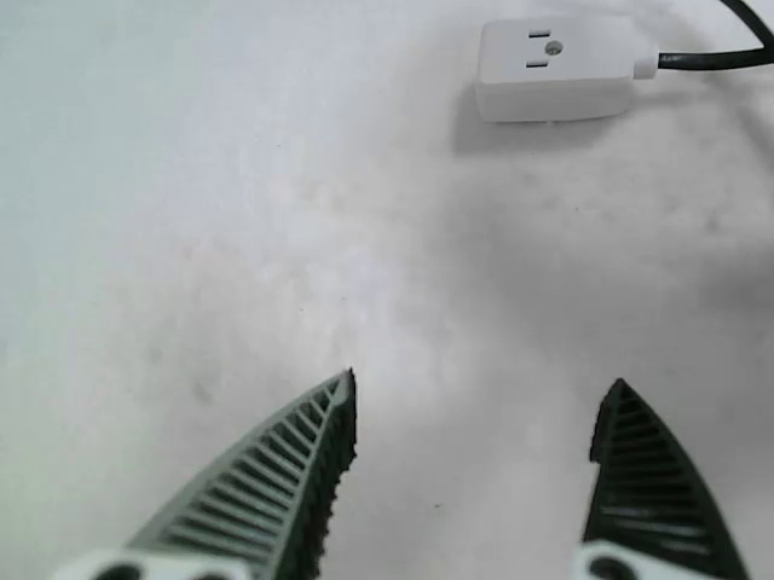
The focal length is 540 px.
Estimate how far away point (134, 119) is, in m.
0.260
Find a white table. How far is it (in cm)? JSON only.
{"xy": [180, 180], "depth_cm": 23.7}
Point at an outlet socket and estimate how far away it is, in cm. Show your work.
Position in the image: (556, 68)
Opposite edges: (477, 70), (657, 66)
Apparent span = sqrt((657 - 477)^2 + (70 - 66)^2) = 180 px
Physical span: about 5.6 cm
Distance = focal length * physical span / apparent span = 540 * 5.6 / 180 = 16.8 cm
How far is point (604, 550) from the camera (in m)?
0.074
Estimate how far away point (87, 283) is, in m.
0.233
